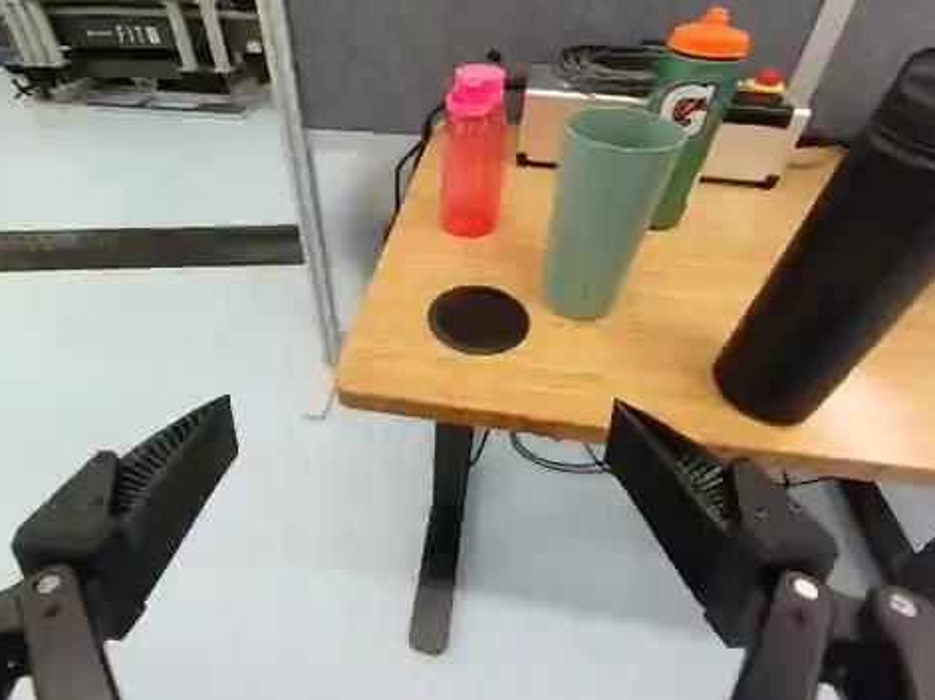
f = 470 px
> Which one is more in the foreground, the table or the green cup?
The green cup.
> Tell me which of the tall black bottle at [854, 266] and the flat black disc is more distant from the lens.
The flat black disc.
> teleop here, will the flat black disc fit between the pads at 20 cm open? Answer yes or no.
Yes.
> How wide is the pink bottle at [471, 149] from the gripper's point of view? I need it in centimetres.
Around 6.2 cm.
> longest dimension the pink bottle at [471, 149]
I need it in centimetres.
Around 17.9 cm.
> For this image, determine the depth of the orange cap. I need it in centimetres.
Around 43.8 cm.
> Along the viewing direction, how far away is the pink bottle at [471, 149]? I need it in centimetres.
Around 47.8 cm.
